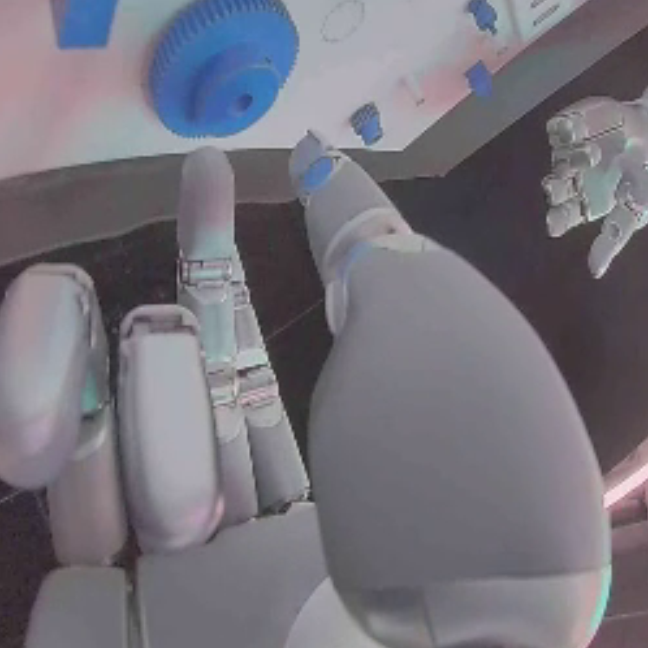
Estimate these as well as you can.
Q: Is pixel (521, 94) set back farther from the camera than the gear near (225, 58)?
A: Yep
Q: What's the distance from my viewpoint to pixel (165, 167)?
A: ~171 mm
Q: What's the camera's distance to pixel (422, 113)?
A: ~310 mm
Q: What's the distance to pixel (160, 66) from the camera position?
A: ~99 mm
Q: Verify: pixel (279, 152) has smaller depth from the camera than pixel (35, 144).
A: Nope
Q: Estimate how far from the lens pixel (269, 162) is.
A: ~240 mm
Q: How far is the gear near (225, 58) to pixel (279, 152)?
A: ~132 mm
